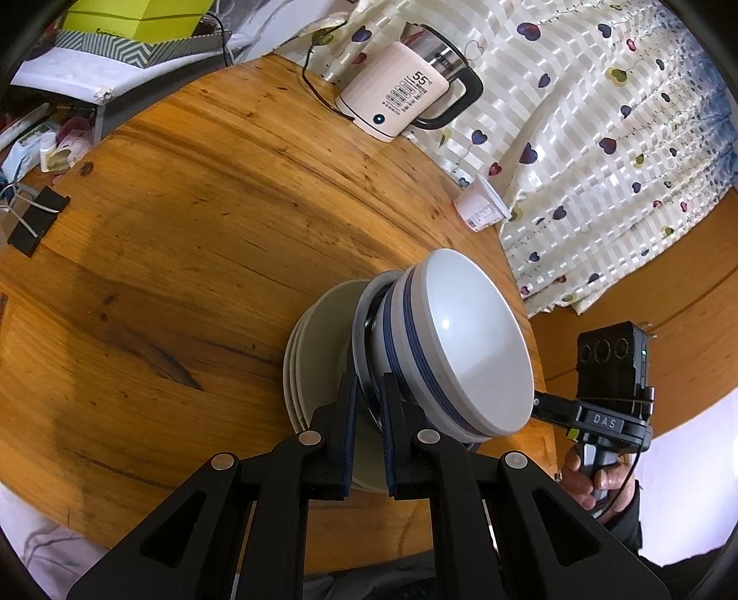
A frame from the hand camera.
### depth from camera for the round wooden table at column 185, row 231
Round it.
The round wooden table at column 185, row 231 sits about 16 centimeters away.

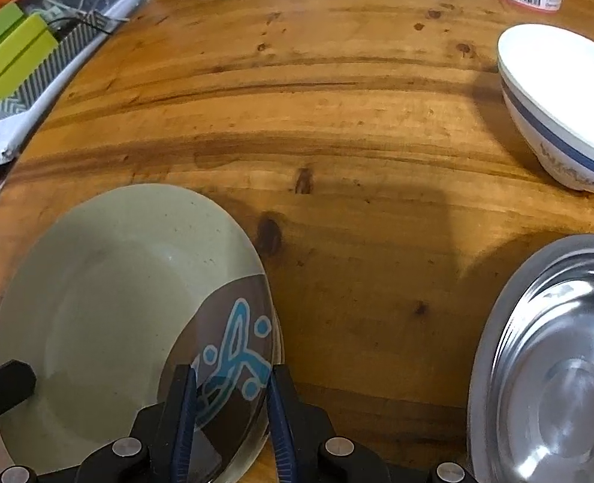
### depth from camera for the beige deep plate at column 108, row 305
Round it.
The beige deep plate at column 108, row 305 sits about 16 centimeters away.

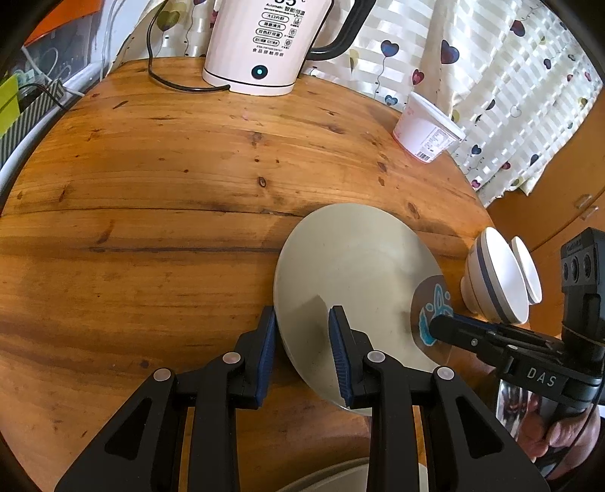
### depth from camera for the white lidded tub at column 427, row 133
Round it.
The white lidded tub at column 427, row 133 sits about 29 centimeters away.

